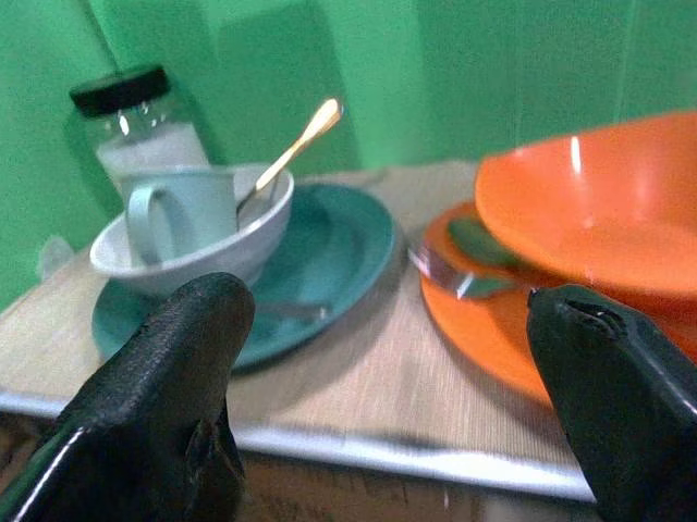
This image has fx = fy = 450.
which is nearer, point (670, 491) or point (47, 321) Point (670, 491)
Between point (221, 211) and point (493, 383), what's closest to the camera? Point (493, 383)
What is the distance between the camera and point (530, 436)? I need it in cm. 19.5 cm
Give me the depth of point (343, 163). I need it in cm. 48.4 cm
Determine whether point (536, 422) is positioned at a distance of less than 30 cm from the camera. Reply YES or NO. YES
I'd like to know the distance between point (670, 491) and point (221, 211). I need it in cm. 28.3 cm
